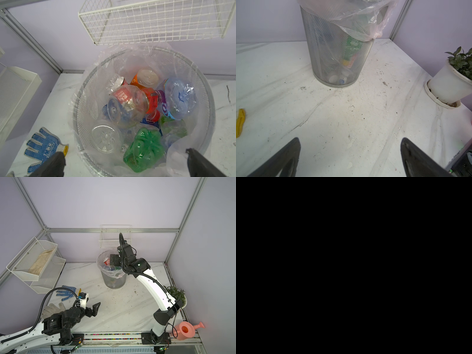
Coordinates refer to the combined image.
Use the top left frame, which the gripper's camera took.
how far behind the purple label near (164,108), depth-wise, is the blue-dotted glove near (44,147)?
a. 17 inches
b. 27 inches
c. 11 inches
d. 7 inches
Answer:
c.
Report the depth value at pixel (40,16).
a. 29 inches
b. 15 inches
c. 21 inches
d. 41 inches
Answer:
c.
Would you say the red label near (122,96) sits under 23 inches away from the camera?
a. No
b. Yes
Answer:
b.
